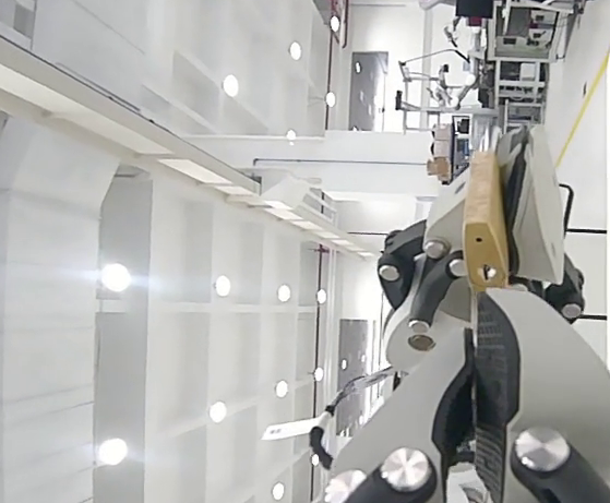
Between point (x=358, y=32) and the padlock at pixel (x=482, y=218), the distance is 22.7 ft.
The depth at the padlock at pixel (x=482, y=218) is 0.5 ft.
Point (x=437, y=308) lies at roughly 0.7 ft from the camera.
The estimated depth of point (x=358, y=32) from the camera is 21.5 ft.
